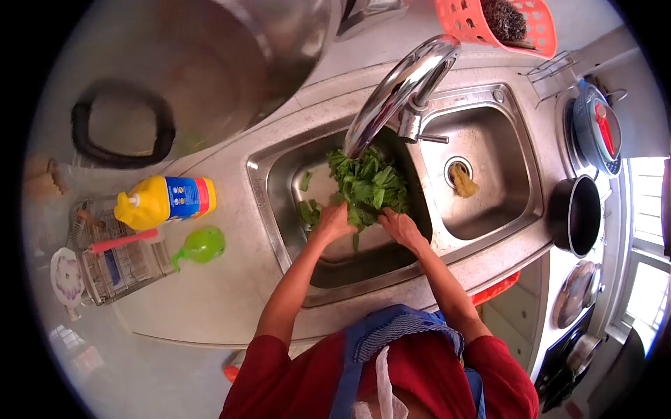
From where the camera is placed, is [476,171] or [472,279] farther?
[476,171]

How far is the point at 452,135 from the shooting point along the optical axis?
62.6 centimetres

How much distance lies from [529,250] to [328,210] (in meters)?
0.560

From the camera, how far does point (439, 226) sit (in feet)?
1.614

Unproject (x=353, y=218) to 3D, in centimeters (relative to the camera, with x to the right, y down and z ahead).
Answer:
(0.6, 2.5, 50.4)

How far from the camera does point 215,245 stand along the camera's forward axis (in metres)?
0.442

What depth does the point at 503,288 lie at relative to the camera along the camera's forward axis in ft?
1.883

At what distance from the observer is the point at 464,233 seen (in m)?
0.632

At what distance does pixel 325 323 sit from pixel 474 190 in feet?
1.937

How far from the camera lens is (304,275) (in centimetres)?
39.8

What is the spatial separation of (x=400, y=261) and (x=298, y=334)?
0.345 meters

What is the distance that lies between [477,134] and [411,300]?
0.564 meters

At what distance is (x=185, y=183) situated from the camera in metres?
0.363

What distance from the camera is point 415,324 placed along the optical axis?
0.249 meters

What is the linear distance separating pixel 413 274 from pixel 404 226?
126mm

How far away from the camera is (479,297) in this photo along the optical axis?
1.941 ft

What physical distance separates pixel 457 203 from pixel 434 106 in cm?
32.9

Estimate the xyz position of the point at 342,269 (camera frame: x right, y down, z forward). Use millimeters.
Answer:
(-23, 169, 573)

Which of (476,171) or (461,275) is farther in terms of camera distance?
(476,171)

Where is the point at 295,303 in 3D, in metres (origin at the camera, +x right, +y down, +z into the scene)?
(-0.105, 0.183, 0.371)
